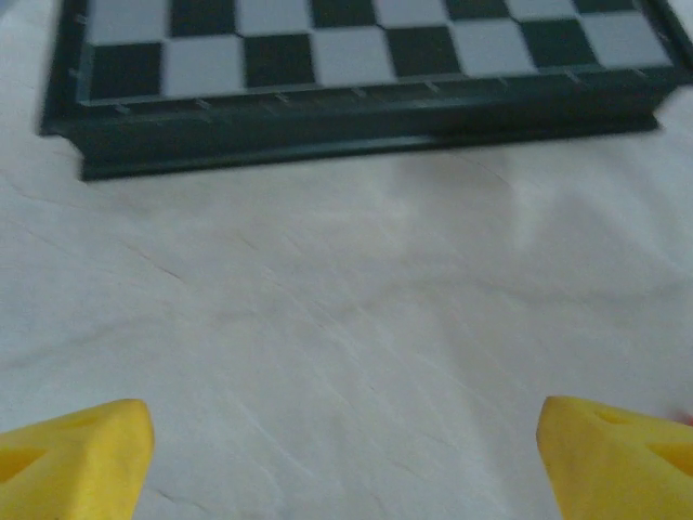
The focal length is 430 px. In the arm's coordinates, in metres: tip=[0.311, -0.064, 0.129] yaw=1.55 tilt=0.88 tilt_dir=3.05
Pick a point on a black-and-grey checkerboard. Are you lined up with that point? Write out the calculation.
Black-and-grey checkerboard: pixel (357, 66)
Spot straight below the gripper: (322, 439)
Offset right in the image ≈ 0.016 m
Offset up in the image ≈ 0.187 m
Image right, in the arm's axes = (cos(yaw), sin(yaw)) = (cos(1.55), sin(1.55)) = (0.021, 1.000)
Image up, in the arm's axes = (-sin(yaw), cos(yaw)) = (-1.000, 0.021)
Move = offset right · image right + offset up · image up = 0.016 · (0.021, 1.000) + 0.187 · (-1.000, 0.021) = (-0.187, 0.020) m
Goal = tip + move = (0.311, -0.064) + (-0.187, 0.020) = (0.124, -0.044) m
Distance to move = √((-0.187)² + 0.020²) = 0.188 m
Lined up (within 0.02 m)? 0.188 ≥ 0.02, so no
